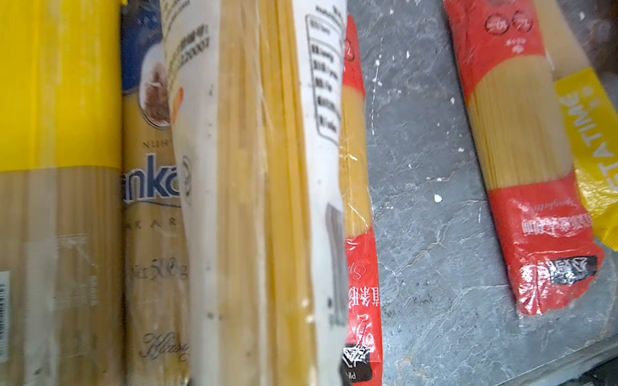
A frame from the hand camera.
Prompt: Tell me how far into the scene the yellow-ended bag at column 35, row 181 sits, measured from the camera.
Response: Roughly 146 mm

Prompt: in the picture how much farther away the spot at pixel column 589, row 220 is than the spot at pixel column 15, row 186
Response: Roughly 162 mm

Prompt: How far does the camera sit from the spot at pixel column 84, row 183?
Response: Roughly 155 mm

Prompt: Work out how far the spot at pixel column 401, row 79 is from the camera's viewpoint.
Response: Roughly 311 mm

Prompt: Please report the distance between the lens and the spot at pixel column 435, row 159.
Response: Roughly 309 mm

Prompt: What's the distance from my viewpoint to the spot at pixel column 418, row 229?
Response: Roughly 291 mm

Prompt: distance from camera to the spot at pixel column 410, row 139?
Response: Roughly 304 mm

